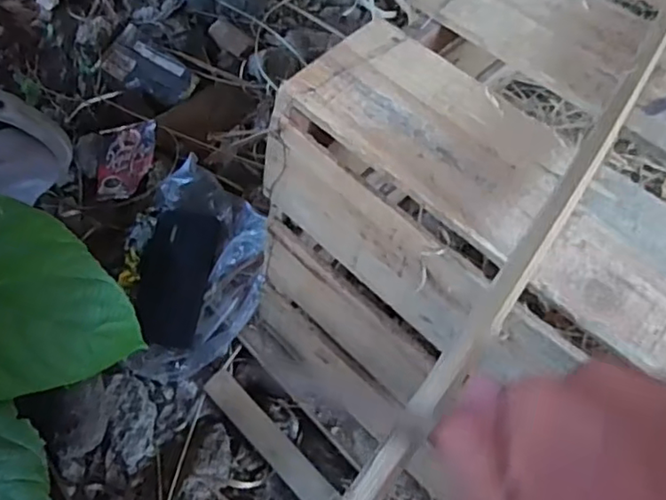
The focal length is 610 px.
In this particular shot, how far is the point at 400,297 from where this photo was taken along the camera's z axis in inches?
16.51

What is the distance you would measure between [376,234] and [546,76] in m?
0.14

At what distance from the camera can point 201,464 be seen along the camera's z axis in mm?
632

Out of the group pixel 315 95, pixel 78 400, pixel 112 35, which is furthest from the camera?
pixel 112 35

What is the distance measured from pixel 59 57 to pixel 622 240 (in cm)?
77.0

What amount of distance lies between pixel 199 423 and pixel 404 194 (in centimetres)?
41.7

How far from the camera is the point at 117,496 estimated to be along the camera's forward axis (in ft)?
1.99

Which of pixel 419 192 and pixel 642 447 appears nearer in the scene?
pixel 642 447

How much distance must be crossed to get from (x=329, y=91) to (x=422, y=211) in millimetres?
94

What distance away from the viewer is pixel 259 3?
2.975ft

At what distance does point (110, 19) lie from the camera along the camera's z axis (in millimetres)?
843

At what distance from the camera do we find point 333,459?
2.228 ft

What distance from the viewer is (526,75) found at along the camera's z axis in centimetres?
40.4

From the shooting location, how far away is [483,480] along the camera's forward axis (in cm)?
22.6

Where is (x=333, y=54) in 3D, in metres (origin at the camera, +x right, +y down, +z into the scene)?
(-0.001, -0.126, 0.393)

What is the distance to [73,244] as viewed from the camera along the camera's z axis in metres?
0.36

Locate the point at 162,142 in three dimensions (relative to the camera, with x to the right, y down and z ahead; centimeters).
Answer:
(-21.8, -13.8, 75.0)

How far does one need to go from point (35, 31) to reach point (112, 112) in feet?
0.70

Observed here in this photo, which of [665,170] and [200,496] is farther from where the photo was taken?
[200,496]

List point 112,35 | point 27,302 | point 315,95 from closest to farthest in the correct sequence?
point 27,302
point 315,95
point 112,35

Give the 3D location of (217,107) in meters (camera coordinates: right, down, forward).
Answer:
(-0.167, -0.206, 0.852)

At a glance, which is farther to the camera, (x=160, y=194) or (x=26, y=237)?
(x=160, y=194)

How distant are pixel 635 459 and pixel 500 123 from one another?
0.22m
